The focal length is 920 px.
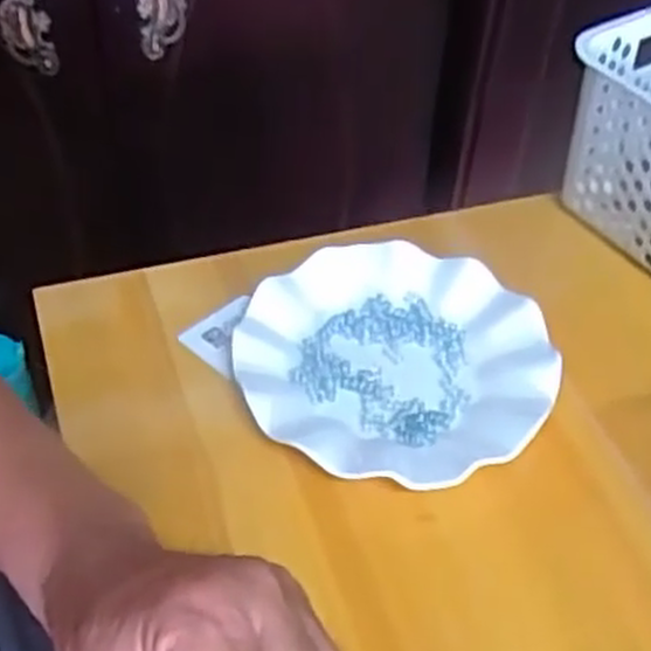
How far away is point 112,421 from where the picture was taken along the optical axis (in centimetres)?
53.0

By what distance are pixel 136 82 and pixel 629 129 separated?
0.438 m

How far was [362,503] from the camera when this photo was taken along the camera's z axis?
48.8cm

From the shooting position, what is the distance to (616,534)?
1.570ft

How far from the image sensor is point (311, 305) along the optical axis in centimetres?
59.0

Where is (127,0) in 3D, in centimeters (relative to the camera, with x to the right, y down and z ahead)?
(-16.7, -26.6, 80.1)

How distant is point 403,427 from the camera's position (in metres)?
0.521

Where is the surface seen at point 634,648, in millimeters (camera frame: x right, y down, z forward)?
(149, 157, 437)

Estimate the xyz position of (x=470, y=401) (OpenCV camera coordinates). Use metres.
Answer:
(0.083, 0.046, 0.539)

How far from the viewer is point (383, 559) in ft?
1.530

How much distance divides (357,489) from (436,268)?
172mm

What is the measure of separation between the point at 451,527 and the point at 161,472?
164 mm

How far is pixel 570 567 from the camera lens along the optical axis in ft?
1.520

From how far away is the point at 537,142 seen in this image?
106.7 centimetres

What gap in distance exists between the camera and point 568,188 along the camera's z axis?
0.659 metres
